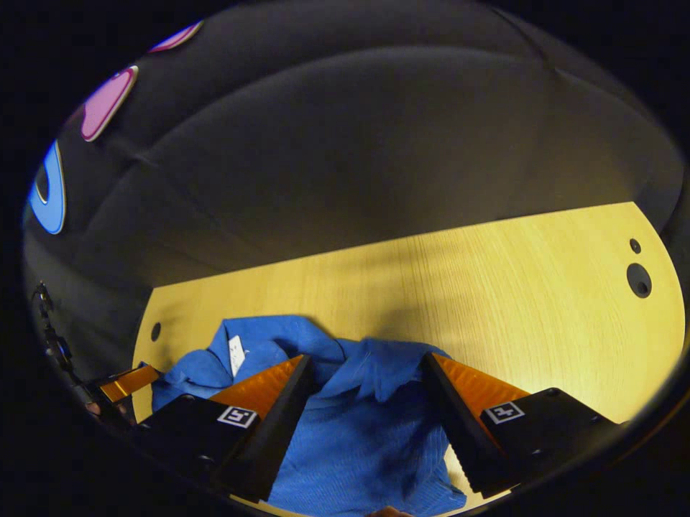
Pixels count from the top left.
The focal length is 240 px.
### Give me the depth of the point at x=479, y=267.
The point at x=479, y=267 sits 22.2 centimeters from the camera.

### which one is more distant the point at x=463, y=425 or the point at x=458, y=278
Between the point at x=458, y=278 and the point at x=463, y=425, the one that lies farther from the camera is the point at x=458, y=278.

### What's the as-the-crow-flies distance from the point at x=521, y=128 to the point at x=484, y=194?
The estimated distance from the point at x=484, y=194 to the point at x=521, y=128 is 9.6 centimeters.

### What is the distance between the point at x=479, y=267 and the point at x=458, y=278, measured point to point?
The actual distance between the point at x=479, y=267 and the point at x=458, y=278 is close to 2.9 centimeters.

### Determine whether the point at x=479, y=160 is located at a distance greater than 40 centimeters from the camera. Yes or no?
no

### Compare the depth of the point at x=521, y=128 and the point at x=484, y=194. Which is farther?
Comparing the point at x=521, y=128 with the point at x=484, y=194, the object at greater depth is the point at x=484, y=194.

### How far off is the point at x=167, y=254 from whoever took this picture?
In this image, the depth of the point at x=167, y=254 is roughly 31.4 centimeters.

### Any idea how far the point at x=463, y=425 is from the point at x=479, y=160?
The straight-line distance between the point at x=463, y=425 and the point at x=479, y=160 is 21.3 centimeters.

